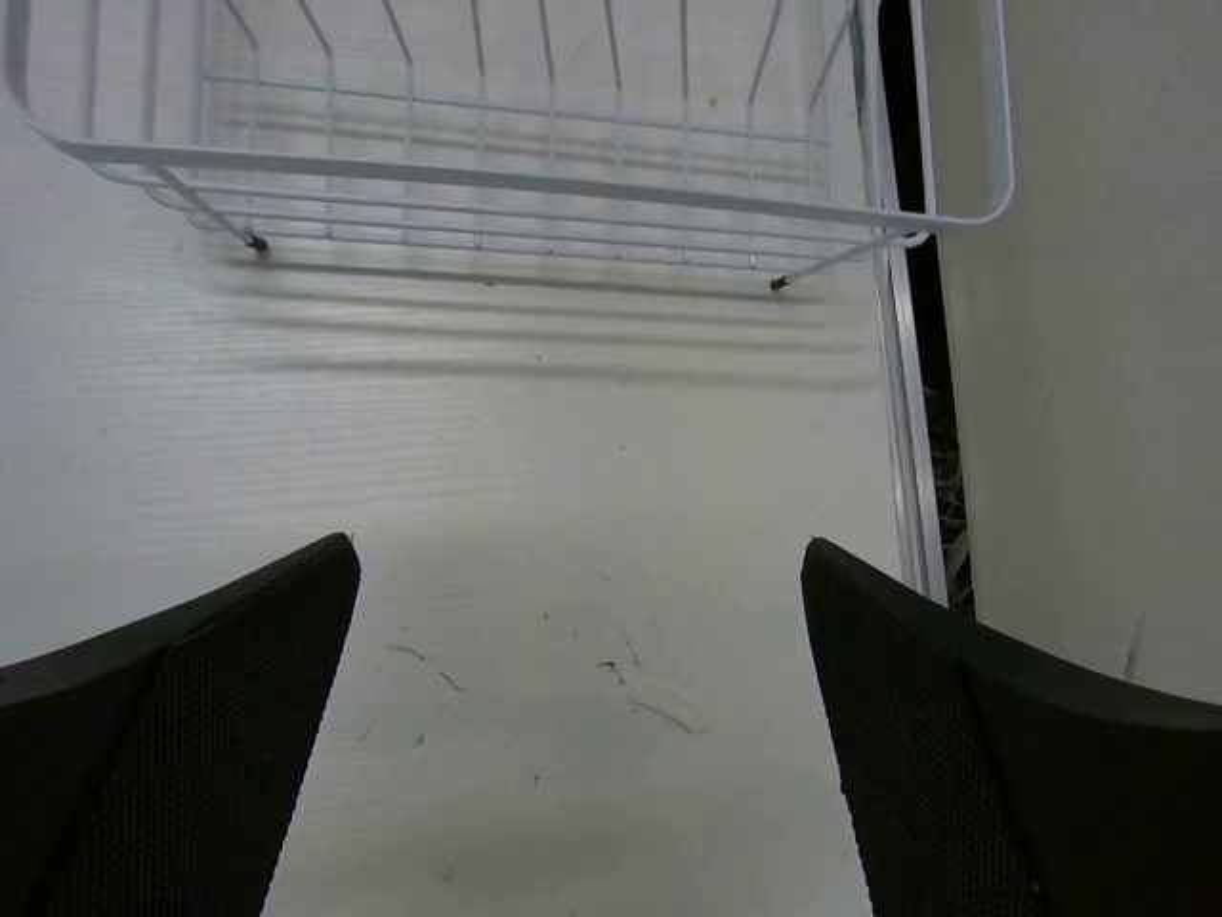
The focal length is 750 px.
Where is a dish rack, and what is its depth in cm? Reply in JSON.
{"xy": [646, 132], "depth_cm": 35.6}
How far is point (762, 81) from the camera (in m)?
0.372
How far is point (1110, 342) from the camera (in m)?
0.311
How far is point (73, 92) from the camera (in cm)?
30.4
